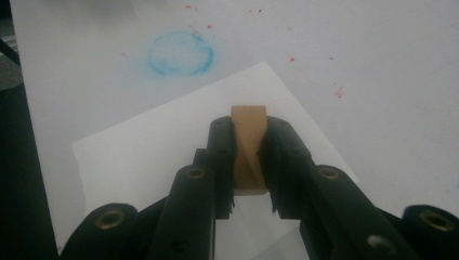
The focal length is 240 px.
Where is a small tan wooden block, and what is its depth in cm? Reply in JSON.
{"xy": [249, 119], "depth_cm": 10.3}
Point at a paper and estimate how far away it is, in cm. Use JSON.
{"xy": [132, 156], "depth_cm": 14.0}
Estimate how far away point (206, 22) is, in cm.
19.3
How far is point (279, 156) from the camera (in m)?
0.081
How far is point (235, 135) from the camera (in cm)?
9.8
